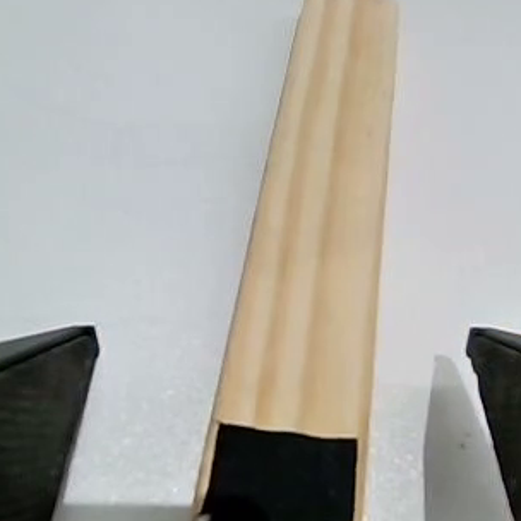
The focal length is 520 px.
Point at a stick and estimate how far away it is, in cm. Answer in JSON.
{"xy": [285, 458], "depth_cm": 8.5}
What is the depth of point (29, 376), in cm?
7.7
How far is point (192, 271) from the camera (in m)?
0.122
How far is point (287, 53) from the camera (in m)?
0.161
